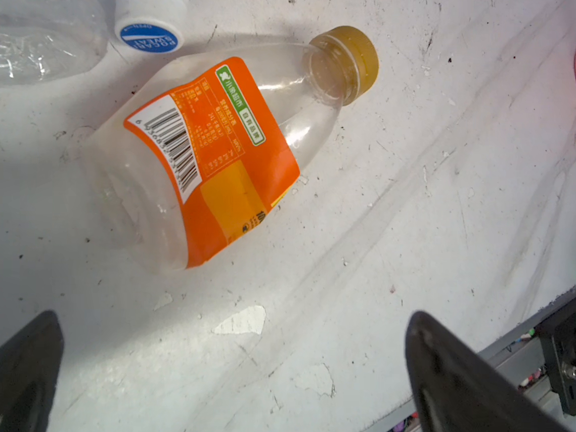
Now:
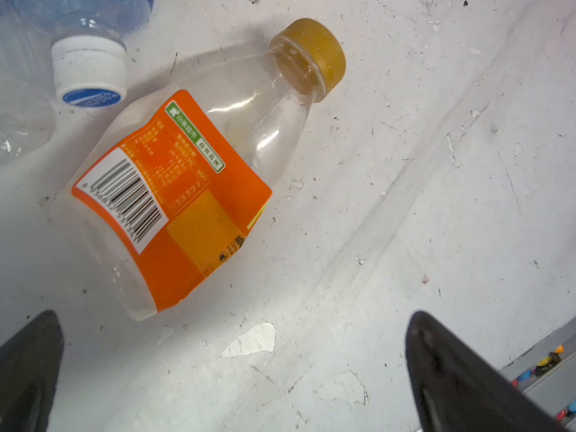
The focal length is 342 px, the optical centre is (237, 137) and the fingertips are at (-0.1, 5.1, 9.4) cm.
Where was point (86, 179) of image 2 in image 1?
[139, 116]
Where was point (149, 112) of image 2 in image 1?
[196, 71]
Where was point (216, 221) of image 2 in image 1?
[242, 193]
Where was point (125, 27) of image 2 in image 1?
out of view
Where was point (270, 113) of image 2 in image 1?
[306, 102]
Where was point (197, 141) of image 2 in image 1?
[241, 111]
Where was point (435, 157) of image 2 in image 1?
[413, 183]
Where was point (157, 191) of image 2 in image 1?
[195, 149]
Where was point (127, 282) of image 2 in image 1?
[167, 228]
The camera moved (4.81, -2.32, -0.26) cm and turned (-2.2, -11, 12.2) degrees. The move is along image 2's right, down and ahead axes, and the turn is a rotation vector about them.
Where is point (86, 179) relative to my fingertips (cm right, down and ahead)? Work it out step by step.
Same point in image 1: (139, 116)
Lens distortion: small
Corrected for the turn = (139, 116) rotated by (2.2, 11, -12.2) degrees = (203, 118)
Parallax in x = 203 - 86 = 117 px
Pixels from centre = 203 - 237 = -34 px
Depth = (focal length * move right - pixels from centre * move ahead) / parallax = (342 * 4.81 - (-34) * (-0.26)) / 117 = (1645.02 - 8.84) / 117 = 1636.18 / 117 = 14.0 cm
Right of the camera = (x - centre x) * depth / focal length = (86 - 237) * 14.0 / 342 = -6.2 cm
Down from the camera = (y - centre y) * depth / focal length = (179 - 137) * 14.0 / 342 = 1.7 cm
Offset = (right, down, depth) - fingertips = (-6.2, 1.7, 14.0) - (-0.1, 5.1, 9.4) = (-6.1, -3.4, 4.6) cm
Would closing now pinch that exact spot? no
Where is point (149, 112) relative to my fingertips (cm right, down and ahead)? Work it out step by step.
Same point in image 1: (196, 71)
Lens distortion: small
Corrected for the turn = (196, 71) rotated by (2.2, 11, -12.2) degrees = (247, 61)
Parallax in x = 247 - 149 = 98 px
Pixels from centre = 247 - 237 = 10 px
Depth = (focal length * move right - pixels from centre * move ahead) / parallax = (342 * 4.81 - 10 * (-0.26)) / 98 = (1645.02 - (-2.6)) / 98 = 1647.62 / 98 = 16.8 cm
Right of the camera = (x - centre x) * depth / focal length = (149 - 237) * 16.8 / 342 = -4.3 cm
Down from the camera = (y - centre y) * depth / focal length = (112 - 137) * 16.8 / 342 = -1.2 cm
Offset = (right, down, depth) - fingertips = (-4.3, -1.2, 16.8) - (-0.1, 5.1, 9.4) = (-4.2, -6.3, 7.4) cm
Would closing now pinch that exact spot? no
